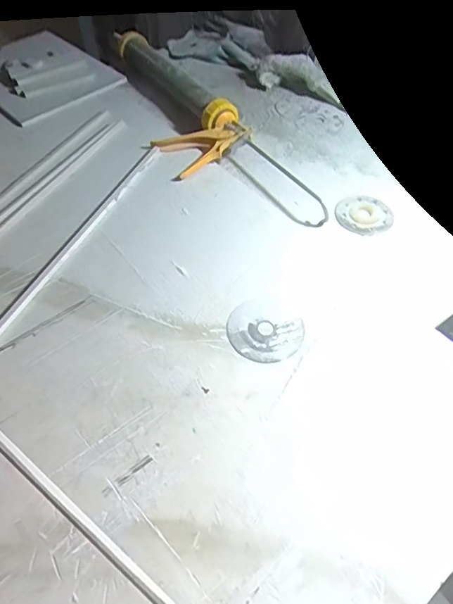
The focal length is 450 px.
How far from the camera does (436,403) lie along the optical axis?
0.515 m

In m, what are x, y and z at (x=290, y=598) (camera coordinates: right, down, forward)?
(0.057, 0.264, 0.398)

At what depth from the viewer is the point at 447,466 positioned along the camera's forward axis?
47.1 cm

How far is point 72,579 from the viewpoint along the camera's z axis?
407 millimetres

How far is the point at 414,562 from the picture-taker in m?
0.413

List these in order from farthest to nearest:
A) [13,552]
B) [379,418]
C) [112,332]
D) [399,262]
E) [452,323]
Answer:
[452,323]
[399,262]
[112,332]
[379,418]
[13,552]

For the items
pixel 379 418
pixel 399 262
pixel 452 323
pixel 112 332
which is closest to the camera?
pixel 379 418

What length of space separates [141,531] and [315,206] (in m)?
0.510

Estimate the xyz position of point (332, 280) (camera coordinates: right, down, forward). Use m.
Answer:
(0.146, -0.030, 0.616)

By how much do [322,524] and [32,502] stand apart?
0.287m

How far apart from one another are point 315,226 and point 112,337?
348mm

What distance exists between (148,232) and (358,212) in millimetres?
325

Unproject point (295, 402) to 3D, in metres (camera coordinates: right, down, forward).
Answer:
(0.078, 0.113, 0.505)

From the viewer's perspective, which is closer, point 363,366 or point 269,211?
point 363,366

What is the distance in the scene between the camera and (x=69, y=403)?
0.509 m

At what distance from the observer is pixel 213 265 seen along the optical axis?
0.629m

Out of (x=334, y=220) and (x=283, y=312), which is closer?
(x=283, y=312)

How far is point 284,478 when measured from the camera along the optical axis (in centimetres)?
45.9

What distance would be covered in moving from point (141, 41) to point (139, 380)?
756 millimetres

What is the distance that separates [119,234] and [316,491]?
435 millimetres

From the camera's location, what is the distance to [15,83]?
88.2cm

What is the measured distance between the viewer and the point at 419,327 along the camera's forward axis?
1.896 ft

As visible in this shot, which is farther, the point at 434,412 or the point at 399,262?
the point at 399,262
